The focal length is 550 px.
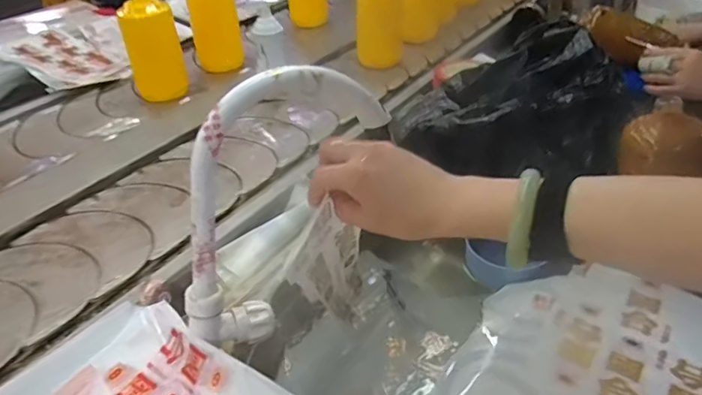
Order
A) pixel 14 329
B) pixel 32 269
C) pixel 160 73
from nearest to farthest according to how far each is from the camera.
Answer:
pixel 14 329 → pixel 32 269 → pixel 160 73

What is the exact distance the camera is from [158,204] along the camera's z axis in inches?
29.20

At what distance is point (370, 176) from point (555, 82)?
1.438ft

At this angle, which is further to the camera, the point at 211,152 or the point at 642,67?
the point at 642,67

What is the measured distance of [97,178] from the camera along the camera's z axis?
83.3 cm

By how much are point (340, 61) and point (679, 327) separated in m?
0.79

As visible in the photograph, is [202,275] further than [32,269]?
No

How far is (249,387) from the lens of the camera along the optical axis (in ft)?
1.63

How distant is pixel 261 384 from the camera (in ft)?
1.63

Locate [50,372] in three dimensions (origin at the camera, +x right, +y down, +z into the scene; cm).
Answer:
(-28.4, 16.5, 51.9)

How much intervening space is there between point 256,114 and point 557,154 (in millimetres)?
501

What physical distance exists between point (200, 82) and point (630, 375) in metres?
0.90

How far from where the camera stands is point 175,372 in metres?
0.52

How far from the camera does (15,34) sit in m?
1.25

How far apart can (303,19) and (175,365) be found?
990 mm

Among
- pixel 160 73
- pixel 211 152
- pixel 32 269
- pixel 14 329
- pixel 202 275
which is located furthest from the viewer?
pixel 160 73

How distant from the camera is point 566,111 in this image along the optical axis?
740 mm

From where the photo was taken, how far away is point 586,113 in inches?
28.52

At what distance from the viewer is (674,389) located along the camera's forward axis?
1.645 ft

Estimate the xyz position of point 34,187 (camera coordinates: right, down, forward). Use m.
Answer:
(-0.461, -0.015, 0.800)

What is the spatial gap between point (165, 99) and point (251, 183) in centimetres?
33.3

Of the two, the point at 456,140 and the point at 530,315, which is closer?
the point at 530,315

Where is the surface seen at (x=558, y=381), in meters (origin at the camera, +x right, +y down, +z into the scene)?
(0.190, 0.169, 0.505)
